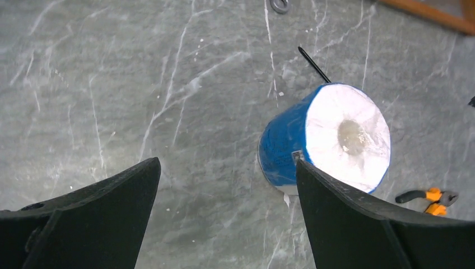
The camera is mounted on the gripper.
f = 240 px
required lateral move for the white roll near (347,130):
Right.
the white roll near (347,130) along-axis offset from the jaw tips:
2.8 inches.
